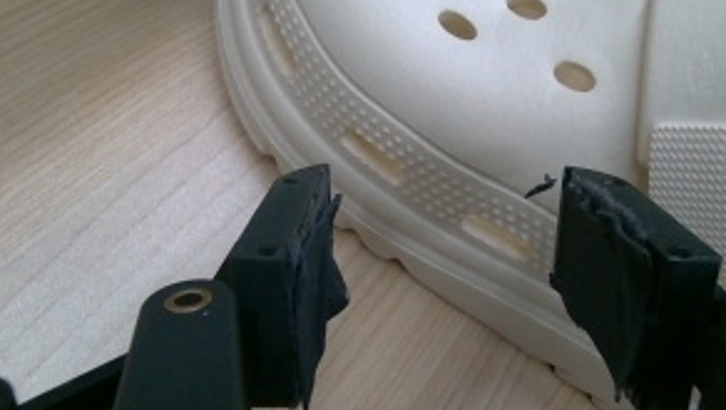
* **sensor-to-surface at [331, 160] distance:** 14 centimetres
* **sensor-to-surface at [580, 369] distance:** 15 centimetres
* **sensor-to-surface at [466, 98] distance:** 12 centimetres
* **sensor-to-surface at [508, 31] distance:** 12 centimetres
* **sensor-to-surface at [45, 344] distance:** 14 centimetres
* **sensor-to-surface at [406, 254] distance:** 15 centimetres
